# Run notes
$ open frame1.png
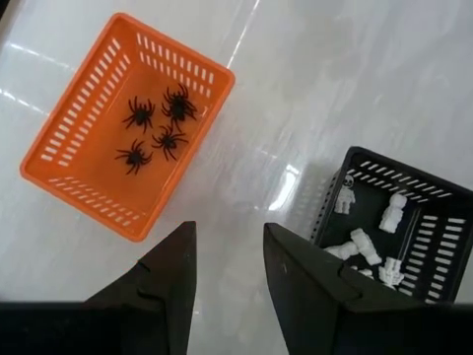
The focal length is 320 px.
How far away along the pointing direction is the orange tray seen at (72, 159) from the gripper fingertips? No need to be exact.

7 inches

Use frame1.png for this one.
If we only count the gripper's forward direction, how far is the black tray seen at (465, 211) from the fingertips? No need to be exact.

5 inches

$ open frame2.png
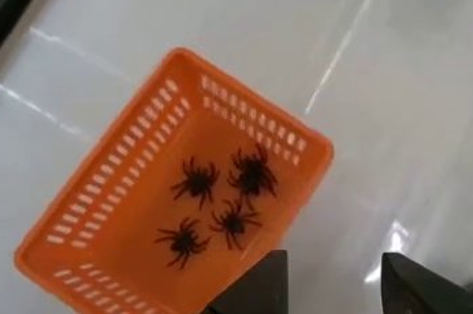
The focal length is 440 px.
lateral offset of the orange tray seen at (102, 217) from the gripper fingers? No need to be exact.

5 inches left

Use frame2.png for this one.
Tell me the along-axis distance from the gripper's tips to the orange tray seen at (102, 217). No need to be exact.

6 inches

